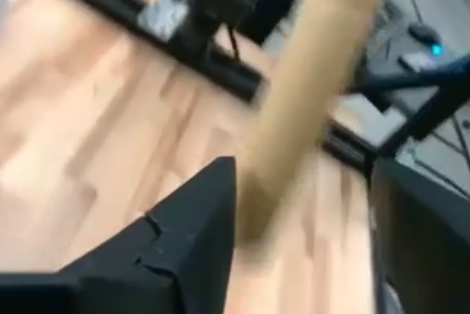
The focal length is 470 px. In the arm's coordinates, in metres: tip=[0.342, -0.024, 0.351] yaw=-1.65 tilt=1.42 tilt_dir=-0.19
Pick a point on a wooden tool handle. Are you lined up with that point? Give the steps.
Wooden tool handle: at (333, 46)
Spot straight below the gripper: (307, 178)
Error right in the image: about -0.010 m, after correcting for the viewing angle (in raw pixels, the point is right of the landing spot)
Error up in the image: about 0.013 m
Image right, in the arm's axes = (cos(yaw), sin(yaw)) = (cos(-1.65), sin(-1.65)) = (-0.079, -0.997)
Image up, in the arm's axes = (-sin(yaw), cos(yaw)) = (0.997, -0.079)
Move = error right * image right + error up * image up = -0.010 * (-0.079, -0.997) + 0.013 * (0.997, -0.079) = (0.014, 0.009) m
Goal = tip + move = (0.342, -0.024) + (0.014, 0.009) = (0.356, -0.015) m
Length of the move = sqrt(0.014^2 + 0.009^2) = 0.017 m
Lined up (within 0.02 m)? 0.017 < 0.02, so yes
